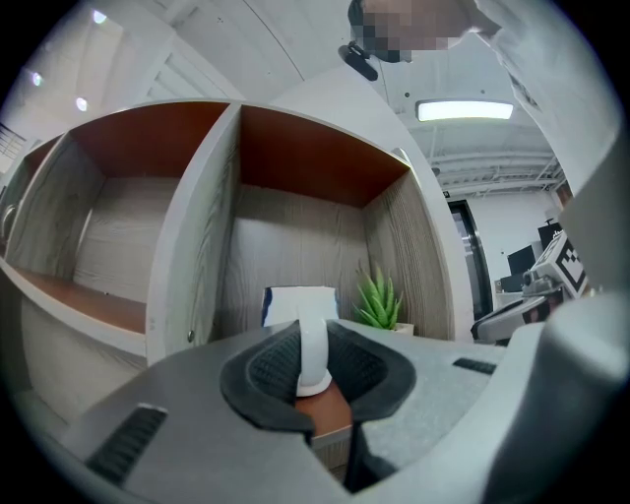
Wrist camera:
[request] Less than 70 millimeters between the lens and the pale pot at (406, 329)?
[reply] nope
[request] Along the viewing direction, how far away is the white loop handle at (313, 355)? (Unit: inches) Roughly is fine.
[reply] 4 inches
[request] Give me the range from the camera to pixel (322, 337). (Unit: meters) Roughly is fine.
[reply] 0.09 meters
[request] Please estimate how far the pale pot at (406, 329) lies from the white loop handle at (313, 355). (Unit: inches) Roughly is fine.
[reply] 5 inches
